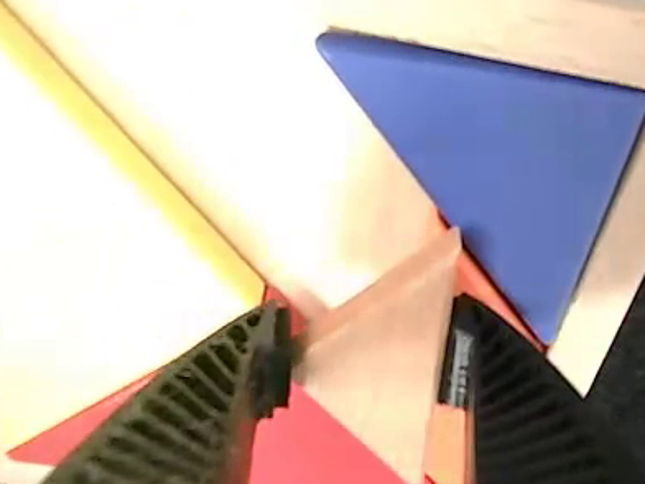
Input: Need depth of the yellow triangle located at <61, 203> from the camera.
Output: About 129 mm
Input: Depth of the red triangle located at <324, 456> from the viewer?
Output: About 156 mm
Input: i need the depth for the pale orange triangle located at <380, 316>
Output: About 116 mm
Input: I want to know how far the large blue triangle located at <504, 160> is from the camera.
Output: About 114 mm
Input: In this picture, how far from the camera is the point at <609, 73>?
Output: About 105 mm
Input: Estimate depth: the point at <377, 147>.
Output: About 119 mm
